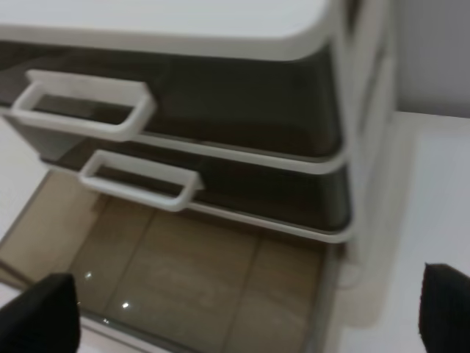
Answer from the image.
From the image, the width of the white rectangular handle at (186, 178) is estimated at 38 mm.
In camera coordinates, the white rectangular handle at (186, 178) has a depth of 378 mm.
